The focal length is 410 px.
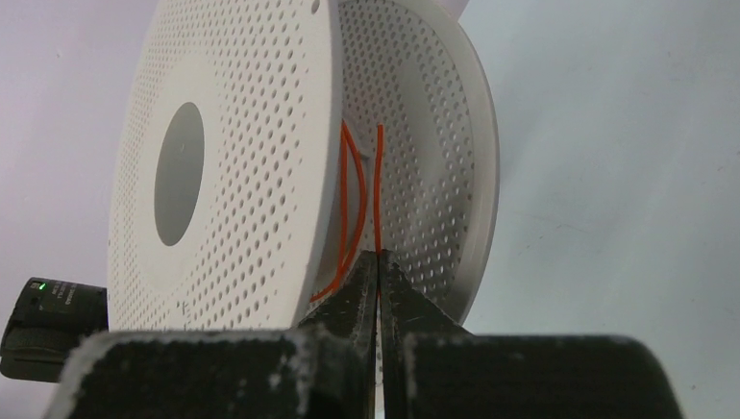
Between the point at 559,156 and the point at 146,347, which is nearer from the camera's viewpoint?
the point at 146,347

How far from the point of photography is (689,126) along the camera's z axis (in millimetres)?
327

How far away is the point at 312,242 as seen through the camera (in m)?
0.089

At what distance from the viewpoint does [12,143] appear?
0.529m

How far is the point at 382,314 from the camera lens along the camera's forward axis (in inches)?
3.66

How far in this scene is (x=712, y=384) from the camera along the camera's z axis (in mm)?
251

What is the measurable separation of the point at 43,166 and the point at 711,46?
0.751 meters

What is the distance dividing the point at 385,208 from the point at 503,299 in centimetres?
27.7

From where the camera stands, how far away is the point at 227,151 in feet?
0.426

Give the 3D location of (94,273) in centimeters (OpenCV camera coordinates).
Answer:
(-40.2, 9.3, 60.9)

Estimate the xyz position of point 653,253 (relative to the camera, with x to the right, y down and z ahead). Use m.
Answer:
(0.218, 0.033, 0.308)

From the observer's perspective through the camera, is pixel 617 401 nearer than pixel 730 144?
Yes

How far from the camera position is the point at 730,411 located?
23.9 cm

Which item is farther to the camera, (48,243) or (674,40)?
(48,243)

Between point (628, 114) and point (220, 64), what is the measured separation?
0.374 m

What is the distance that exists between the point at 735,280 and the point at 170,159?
34.3 cm

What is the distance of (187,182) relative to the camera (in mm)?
172
